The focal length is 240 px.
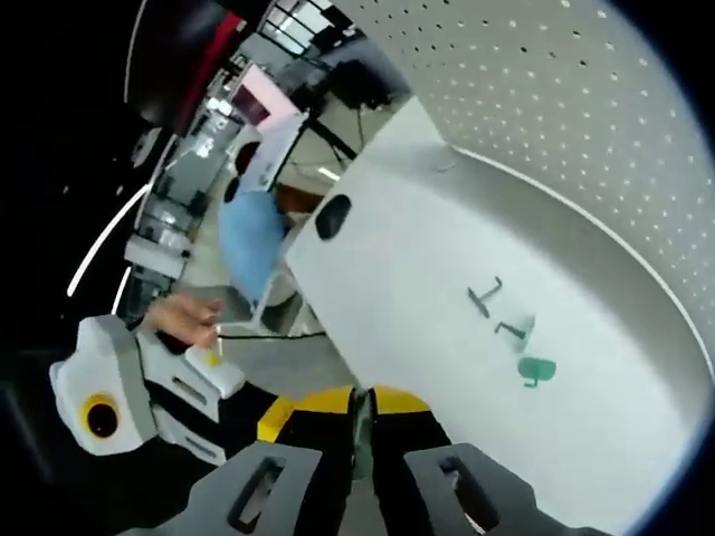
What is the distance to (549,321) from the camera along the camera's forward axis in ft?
0.66

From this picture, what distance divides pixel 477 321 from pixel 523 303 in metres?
0.06

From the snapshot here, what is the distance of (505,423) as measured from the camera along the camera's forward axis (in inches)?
7.64

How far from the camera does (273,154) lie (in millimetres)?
605

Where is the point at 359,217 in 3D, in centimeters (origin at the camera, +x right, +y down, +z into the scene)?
(-0.5, -11.4, 44.2)

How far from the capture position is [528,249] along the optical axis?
0.24m

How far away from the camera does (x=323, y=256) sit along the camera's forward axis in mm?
473

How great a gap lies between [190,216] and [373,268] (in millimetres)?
5591

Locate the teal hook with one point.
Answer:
(358,415)

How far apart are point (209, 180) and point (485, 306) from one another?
229.38 inches

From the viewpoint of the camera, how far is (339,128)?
2.38 m

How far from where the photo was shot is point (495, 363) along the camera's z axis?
22.9 cm

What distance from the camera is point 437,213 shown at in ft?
1.10

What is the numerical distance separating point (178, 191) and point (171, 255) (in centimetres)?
142.1

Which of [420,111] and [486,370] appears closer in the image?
[486,370]

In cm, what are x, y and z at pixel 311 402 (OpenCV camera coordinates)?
(-2.1, 5.1, 8.6)

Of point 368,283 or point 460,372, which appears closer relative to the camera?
point 460,372

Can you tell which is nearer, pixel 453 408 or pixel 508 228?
pixel 453 408
